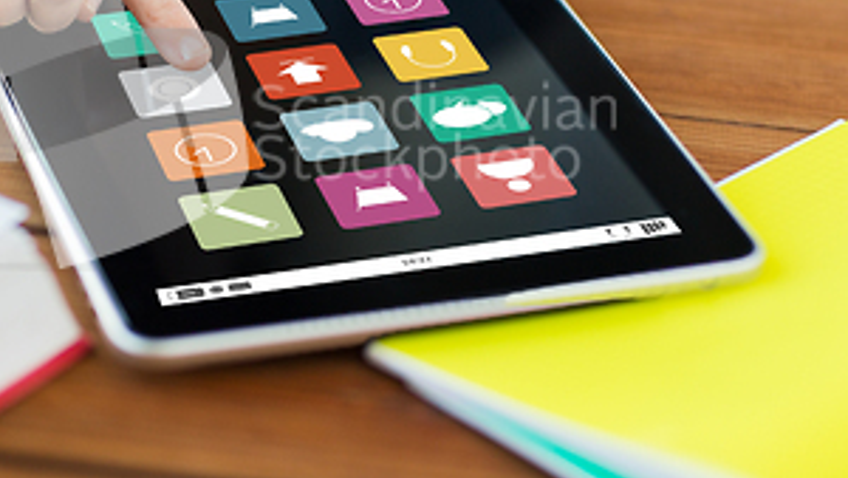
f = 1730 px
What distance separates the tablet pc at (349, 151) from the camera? Around 49.1 cm.
